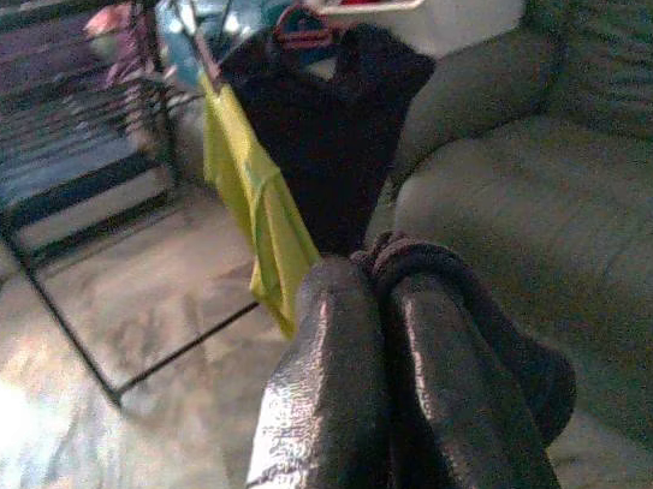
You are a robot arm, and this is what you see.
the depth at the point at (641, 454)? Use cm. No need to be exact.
80 cm

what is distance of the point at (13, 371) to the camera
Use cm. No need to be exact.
115 cm

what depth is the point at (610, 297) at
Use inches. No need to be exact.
25 in

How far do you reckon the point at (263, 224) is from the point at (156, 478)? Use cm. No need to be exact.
62 cm

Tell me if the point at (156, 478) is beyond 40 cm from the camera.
yes

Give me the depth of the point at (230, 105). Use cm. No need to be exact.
53 cm

